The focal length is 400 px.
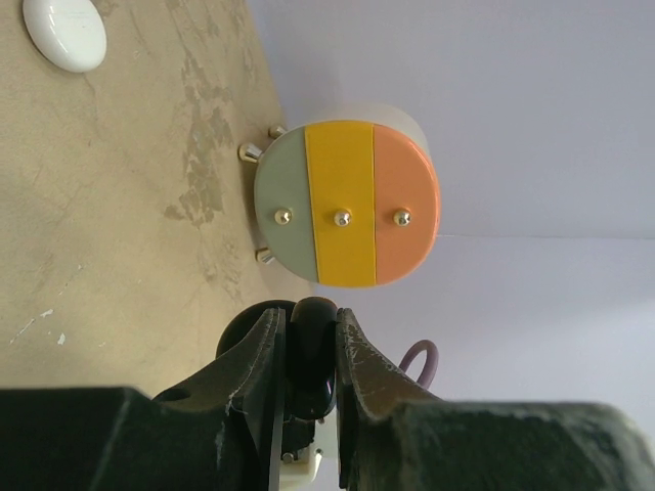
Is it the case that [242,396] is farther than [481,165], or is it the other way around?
[481,165]

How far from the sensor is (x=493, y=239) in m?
0.97

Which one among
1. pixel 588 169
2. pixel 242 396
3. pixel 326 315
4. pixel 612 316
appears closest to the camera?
pixel 242 396

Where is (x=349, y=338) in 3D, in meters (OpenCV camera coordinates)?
(0.005, 0.024, 0.107)

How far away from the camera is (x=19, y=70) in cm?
22.4

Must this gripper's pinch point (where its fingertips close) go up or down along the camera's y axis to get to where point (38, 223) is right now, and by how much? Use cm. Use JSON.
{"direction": "up", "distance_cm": 4.0}

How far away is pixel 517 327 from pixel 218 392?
2.970ft

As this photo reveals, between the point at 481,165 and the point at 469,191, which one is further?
the point at 469,191

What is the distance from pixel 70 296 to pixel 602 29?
2.243 ft

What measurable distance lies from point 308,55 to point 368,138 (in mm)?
244

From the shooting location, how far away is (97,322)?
28.6 cm

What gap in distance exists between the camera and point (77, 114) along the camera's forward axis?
262 millimetres

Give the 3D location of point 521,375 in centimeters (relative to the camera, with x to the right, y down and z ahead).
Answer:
(38.9, 26.1, 81.3)

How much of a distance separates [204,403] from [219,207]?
420 millimetres

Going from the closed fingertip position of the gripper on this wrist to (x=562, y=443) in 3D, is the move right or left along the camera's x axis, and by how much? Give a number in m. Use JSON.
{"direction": "right", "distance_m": 0.027}

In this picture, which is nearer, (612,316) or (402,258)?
(402,258)

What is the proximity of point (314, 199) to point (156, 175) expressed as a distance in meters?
0.20

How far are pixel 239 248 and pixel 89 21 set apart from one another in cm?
31.4

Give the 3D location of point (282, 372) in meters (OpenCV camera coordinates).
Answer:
(-0.011, 0.027, 0.086)

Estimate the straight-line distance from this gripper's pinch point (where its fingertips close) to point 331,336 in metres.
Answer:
0.04

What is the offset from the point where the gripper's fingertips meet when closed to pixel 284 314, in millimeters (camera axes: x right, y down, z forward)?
(-8, -3, -14)

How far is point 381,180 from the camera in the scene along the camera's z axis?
0.48m

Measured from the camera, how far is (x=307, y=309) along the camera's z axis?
132mm

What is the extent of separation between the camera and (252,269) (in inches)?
22.49

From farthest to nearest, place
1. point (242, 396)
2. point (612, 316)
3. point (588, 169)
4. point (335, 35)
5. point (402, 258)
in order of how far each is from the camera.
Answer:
point (612, 316) → point (588, 169) → point (335, 35) → point (402, 258) → point (242, 396)

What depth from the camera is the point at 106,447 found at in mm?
31

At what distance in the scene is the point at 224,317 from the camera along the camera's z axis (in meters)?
0.49
